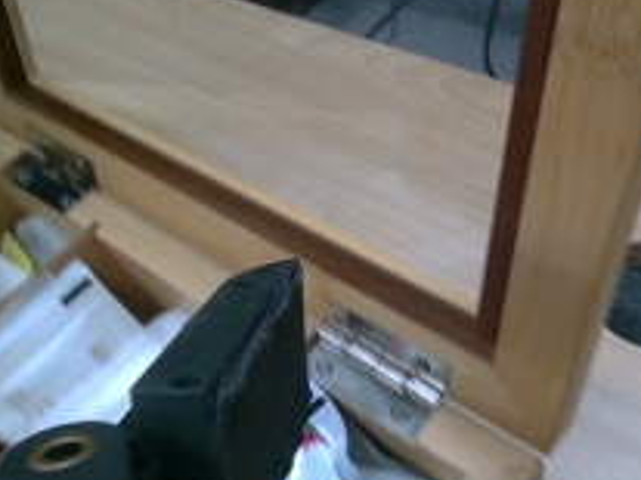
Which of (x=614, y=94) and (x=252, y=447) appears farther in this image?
(x=614, y=94)

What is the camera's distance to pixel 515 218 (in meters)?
0.122

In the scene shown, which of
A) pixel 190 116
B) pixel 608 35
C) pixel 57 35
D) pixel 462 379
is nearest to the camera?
pixel 608 35

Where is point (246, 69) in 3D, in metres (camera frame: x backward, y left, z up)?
(-0.384, 0.038, 0.093)

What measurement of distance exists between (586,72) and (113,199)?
0.536 feet

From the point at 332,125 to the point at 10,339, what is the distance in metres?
0.182

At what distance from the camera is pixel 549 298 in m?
0.123

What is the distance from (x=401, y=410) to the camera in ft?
0.517

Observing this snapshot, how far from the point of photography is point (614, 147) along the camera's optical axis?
0.331 ft

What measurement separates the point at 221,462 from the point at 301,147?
274 mm

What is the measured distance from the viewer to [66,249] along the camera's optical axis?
216 millimetres

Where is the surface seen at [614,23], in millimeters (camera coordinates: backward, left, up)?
(-94, -43, 32)

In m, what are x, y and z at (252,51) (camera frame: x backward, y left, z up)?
(-0.395, 0.036, 0.106)

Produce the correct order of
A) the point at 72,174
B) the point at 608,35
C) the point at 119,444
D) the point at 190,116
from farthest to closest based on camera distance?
the point at 190,116
the point at 72,174
the point at 608,35
the point at 119,444

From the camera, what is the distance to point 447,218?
28.5cm

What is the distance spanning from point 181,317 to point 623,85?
0.519 feet

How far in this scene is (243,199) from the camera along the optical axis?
0.190 metres

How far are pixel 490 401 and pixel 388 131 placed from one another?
20.1cm

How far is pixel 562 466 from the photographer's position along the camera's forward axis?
0.682ft

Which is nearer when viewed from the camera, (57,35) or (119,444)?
(119,444)

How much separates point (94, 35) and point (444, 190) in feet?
0.843

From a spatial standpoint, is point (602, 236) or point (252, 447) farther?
point (602, 236)

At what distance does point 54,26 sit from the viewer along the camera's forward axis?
45.5cm
